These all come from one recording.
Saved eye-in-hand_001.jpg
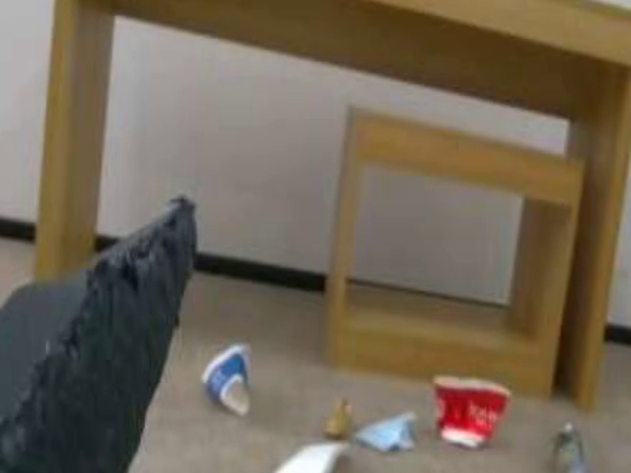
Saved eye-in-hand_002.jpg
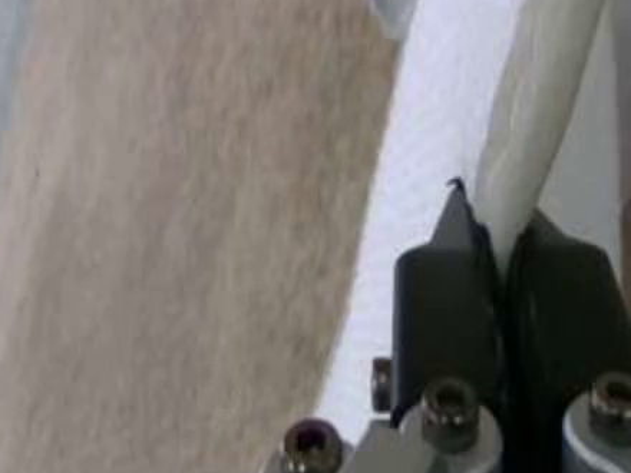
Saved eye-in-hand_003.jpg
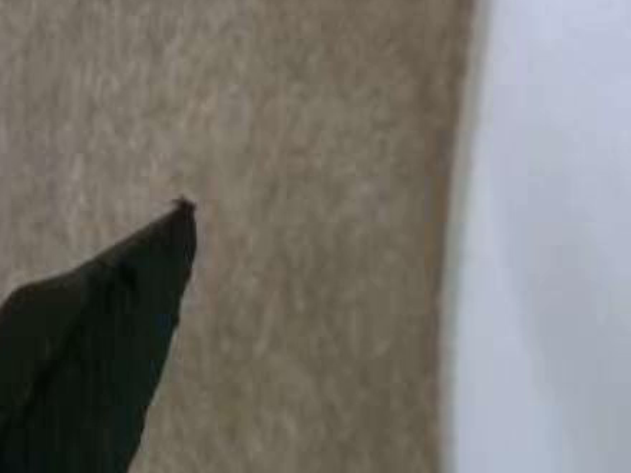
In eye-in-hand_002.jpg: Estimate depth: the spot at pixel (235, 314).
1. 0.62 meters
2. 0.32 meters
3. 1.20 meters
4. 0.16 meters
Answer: 2. 0.32 meters
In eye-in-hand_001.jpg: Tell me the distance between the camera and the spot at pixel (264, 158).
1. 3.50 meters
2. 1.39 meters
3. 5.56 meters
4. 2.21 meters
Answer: 4. 2.21 meters
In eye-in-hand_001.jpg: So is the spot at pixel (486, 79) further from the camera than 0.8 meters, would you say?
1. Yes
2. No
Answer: 1. Yes
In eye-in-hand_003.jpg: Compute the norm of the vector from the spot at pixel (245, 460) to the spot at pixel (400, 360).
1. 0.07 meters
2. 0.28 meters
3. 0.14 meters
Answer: 1. 0.07 meters
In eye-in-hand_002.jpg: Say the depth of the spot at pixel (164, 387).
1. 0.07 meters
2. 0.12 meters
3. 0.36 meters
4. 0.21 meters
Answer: 3. 0.36 meters
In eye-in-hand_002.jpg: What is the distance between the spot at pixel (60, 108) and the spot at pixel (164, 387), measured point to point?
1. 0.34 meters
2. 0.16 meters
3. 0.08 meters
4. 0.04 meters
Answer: 1. 0.34 meters
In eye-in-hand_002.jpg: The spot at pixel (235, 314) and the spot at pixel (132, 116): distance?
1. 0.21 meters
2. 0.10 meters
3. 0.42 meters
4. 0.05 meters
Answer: 1. 0.21 meters
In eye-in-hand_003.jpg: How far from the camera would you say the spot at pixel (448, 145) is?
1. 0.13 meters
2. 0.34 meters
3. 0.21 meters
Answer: 3. 0.21 meters
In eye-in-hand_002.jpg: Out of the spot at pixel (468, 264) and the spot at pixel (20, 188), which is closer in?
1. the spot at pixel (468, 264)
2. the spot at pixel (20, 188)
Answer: 1. the spot at pixel (468, 264)
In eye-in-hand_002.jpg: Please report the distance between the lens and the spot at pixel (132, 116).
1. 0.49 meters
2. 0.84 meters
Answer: 1. 0.49 meters
